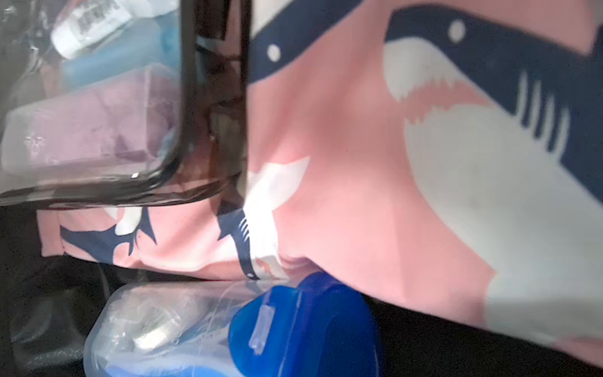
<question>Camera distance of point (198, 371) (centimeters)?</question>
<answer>15.2 centimeters.</answer>
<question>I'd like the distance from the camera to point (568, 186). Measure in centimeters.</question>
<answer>About 8.9 centimeters.</answer>
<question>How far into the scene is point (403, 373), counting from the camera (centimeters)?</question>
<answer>I'd estimate 18.8 centimeters.</answer>
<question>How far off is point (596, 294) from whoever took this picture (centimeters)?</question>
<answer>9.0 centimeters, roughly.</answer>
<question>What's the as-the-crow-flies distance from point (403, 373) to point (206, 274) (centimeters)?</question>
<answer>They're about 10.3 centimeters apart.</answer>
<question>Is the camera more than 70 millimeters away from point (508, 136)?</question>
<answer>Yes.</answer>
